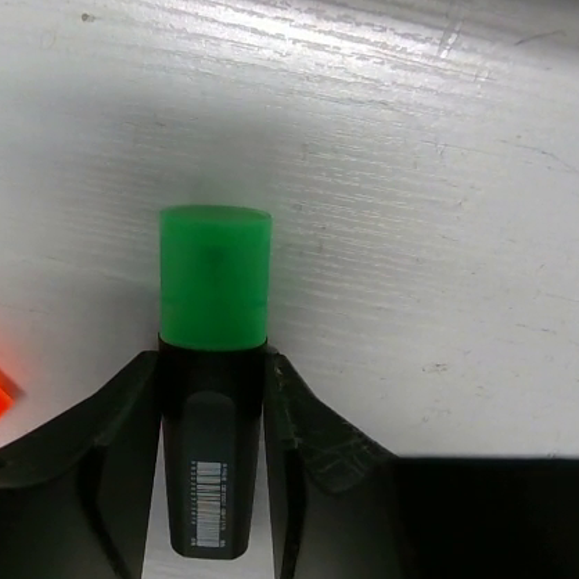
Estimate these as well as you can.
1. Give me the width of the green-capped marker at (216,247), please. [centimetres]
My estimate is 2.5cm.
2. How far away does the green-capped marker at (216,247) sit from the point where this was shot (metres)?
The camera is 0.120m from the green-capped marker at (216,247).
